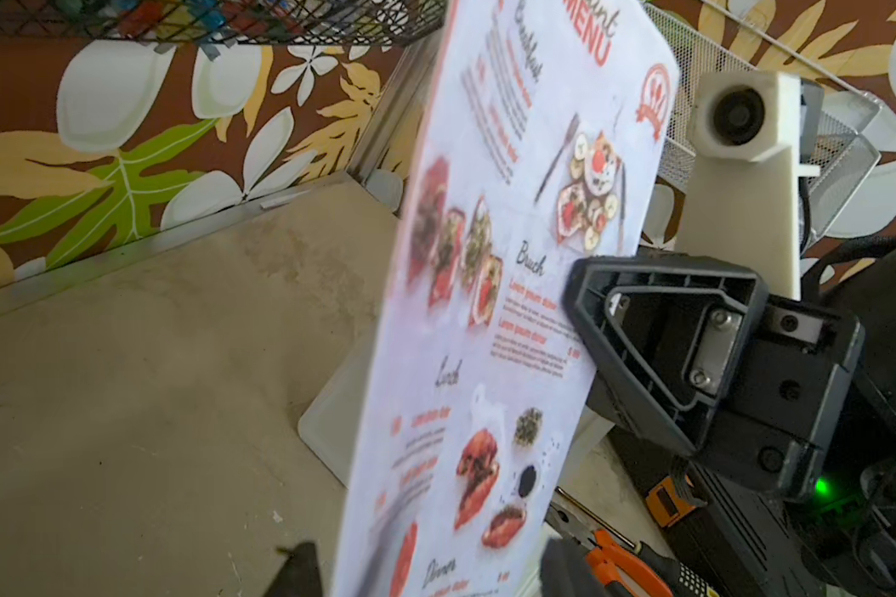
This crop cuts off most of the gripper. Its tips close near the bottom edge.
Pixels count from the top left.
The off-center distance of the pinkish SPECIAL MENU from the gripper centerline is 2.6 cm right.
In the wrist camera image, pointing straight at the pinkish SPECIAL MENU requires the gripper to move up.
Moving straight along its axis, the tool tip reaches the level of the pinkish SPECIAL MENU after 7.0 cm.
